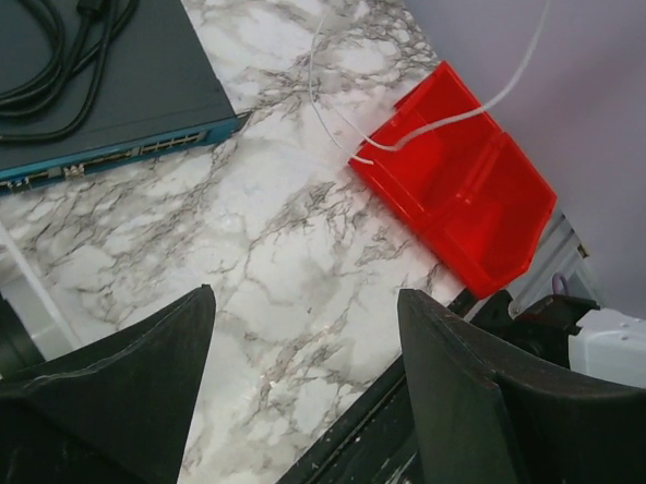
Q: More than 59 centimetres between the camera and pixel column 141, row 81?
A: no
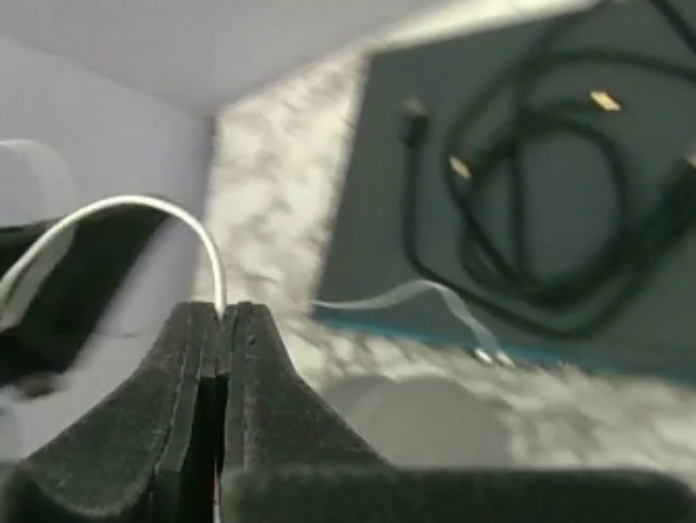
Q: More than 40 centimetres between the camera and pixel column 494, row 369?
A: yes
